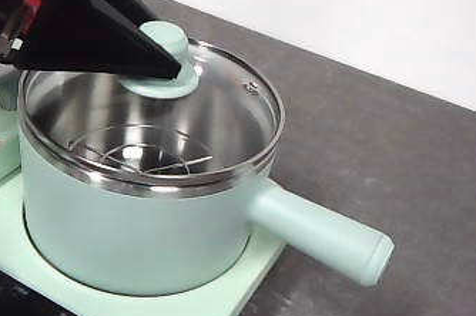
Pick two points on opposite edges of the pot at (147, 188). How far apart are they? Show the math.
Real size ≈ 15.6 cm
Edges: (199, 42), (210, 280)
Size in pixels = √((210 − 199)² + (280 − 42)²) = 238 px
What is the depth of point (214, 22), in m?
0.796
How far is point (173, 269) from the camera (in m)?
0.374
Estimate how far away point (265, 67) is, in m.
0.725
